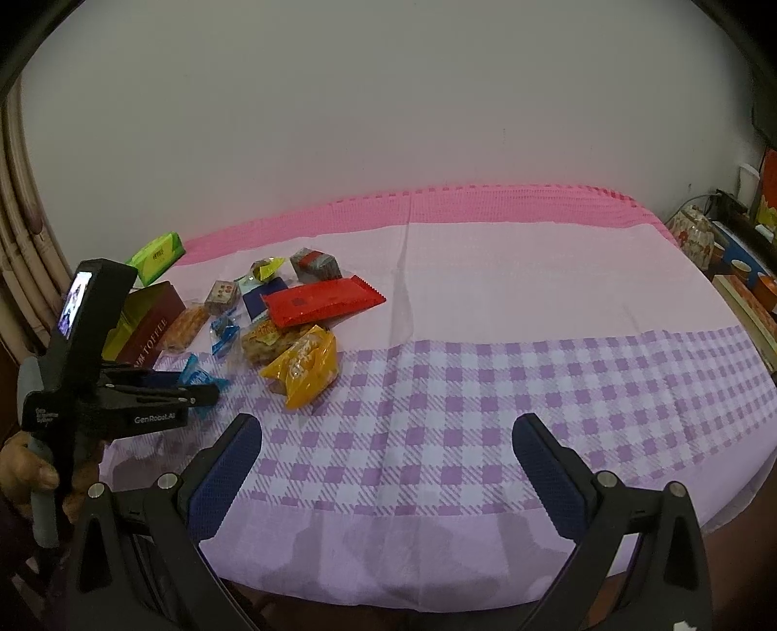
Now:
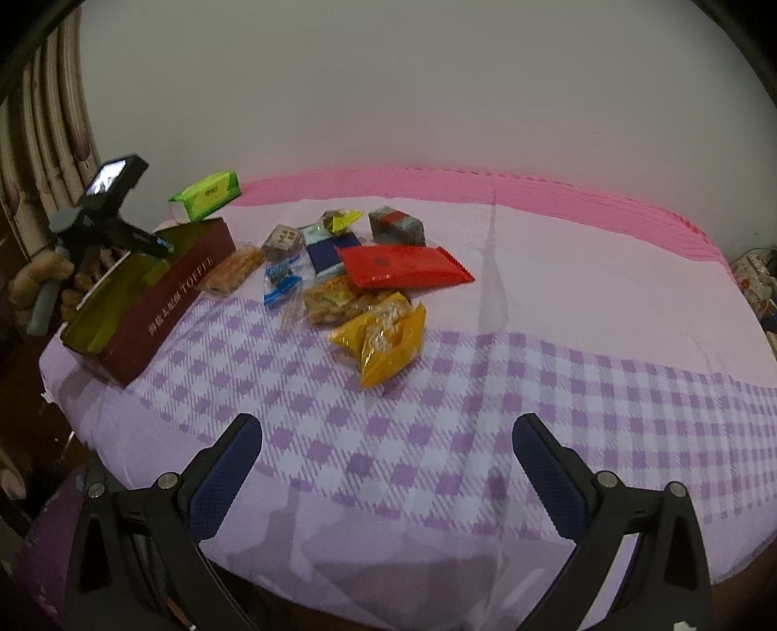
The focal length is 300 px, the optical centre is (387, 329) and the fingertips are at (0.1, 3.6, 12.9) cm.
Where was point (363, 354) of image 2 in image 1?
[287, 383]
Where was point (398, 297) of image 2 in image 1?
[314, 330]
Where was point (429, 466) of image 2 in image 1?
[353, 465]
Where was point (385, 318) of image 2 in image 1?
[301, 350]
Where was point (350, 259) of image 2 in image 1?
[273, 304]
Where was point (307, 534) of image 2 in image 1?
[265, 534]
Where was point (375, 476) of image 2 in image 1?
[312, 479]
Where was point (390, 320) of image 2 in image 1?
[303, 351]
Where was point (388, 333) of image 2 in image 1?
[303, 362]
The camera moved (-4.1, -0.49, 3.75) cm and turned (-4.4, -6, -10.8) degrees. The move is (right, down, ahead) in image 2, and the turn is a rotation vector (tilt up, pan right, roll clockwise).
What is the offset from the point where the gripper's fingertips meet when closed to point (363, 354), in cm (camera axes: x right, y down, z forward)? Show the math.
In image 1: (287, 383)
Lens distortion: too large to triangulate
Depth by eye ≈ 17.6 cm
Right of the camera = (x − centre x) × depth / focal length = (363 − 387) × 17.6 / 300 = -1.4 cm
Down from the camera = (y − centre y) × depth / focal length = (354 − 329) × 17.6 / 300 = 1.5 cm
Offset = (right, down, depth) − fingertips = (-1.4, 1.5, 17.6) − (0.1, 3.6, 12.9) = (-1.5, -2.1, 4.7) cm
Between the fingers? no
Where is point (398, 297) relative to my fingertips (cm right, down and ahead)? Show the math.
In image 1: (314, 330)
Lens distortion: small
Without the rotation = (314, 330) rotated by (4.4, 6, 10.8) degrees = (349, 297)
Shift in x = 349 − 398 = -49 px
Pixels from centre = 349 − 387 = -38 px
Depth = (focal length × move right − pixels from centre × move ahead) / shift = (300 × (-4.1) − (-38) × 3.75) / (-49) = (-1230 − (-142.5)) / (-49) = -1087.5 / (-49) = 22.2 cm
Right of the camera = (x − centre x) × depth / focal length = (398 − 387) × 22.2 / 300 = 0.8 cm
Down from the camera = (y − centre y) × depth / focal length = (297 − 329) × 22.2 / 300 = -2.4 cm
Offset = (right, down, depth) − fingertips = (0.8, -2.4, 22.2) − (0.1, 3.6, 12.9) = (0.7, -6.0, 9.3) cm
Between the fingers? no
